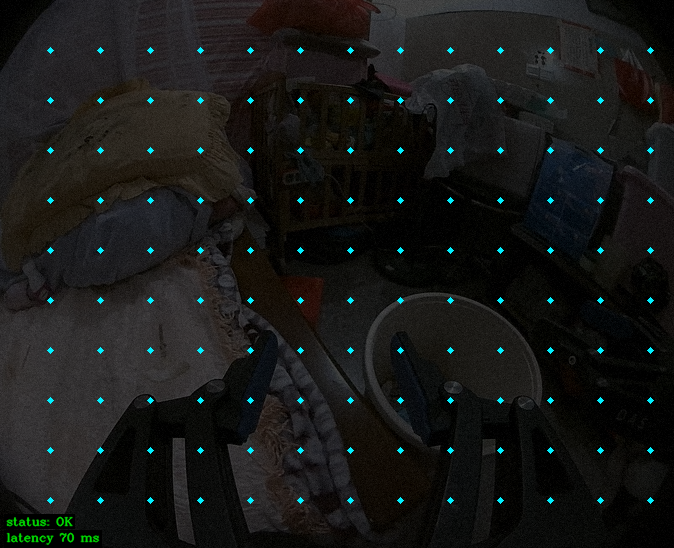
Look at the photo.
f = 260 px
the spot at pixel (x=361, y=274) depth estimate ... 1.224 m
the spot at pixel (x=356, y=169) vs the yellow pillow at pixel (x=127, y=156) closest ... the yellow pillow at pixel (x=127, y=156)
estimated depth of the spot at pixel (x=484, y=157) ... 0.897 m
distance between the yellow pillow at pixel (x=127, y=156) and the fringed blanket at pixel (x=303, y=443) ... 0.509 m
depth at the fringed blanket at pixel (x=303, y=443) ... 0.194 m
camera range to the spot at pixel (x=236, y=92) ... 1.149 m
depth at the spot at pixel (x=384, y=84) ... 1.118 m
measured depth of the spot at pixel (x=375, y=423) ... 0.228 m
